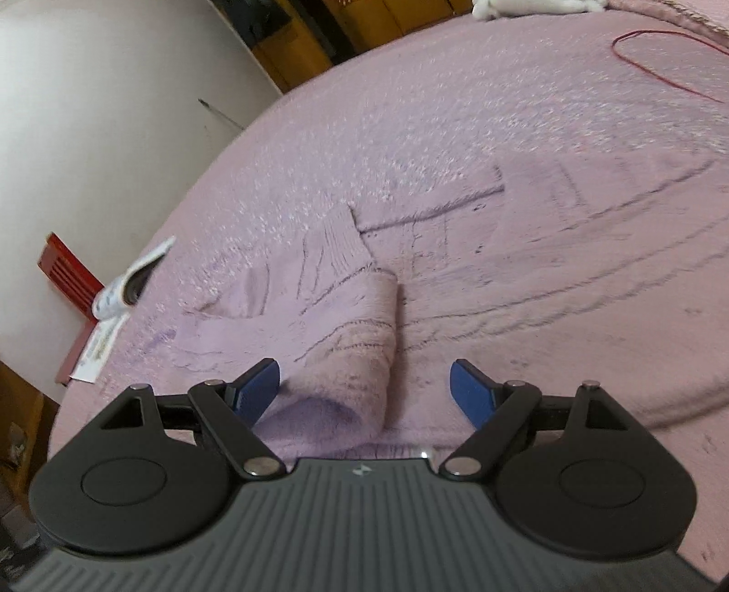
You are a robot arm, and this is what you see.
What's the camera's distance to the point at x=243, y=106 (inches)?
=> ~101.2 inches
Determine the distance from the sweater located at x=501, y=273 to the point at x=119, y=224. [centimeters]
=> ~208.5 centimeters
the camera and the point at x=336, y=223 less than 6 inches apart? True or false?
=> False
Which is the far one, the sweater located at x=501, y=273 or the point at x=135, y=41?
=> The point at x=135, y=41
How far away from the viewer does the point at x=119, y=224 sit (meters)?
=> ~1.599 meters
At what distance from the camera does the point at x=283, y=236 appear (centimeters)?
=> ~37.5 centimeters
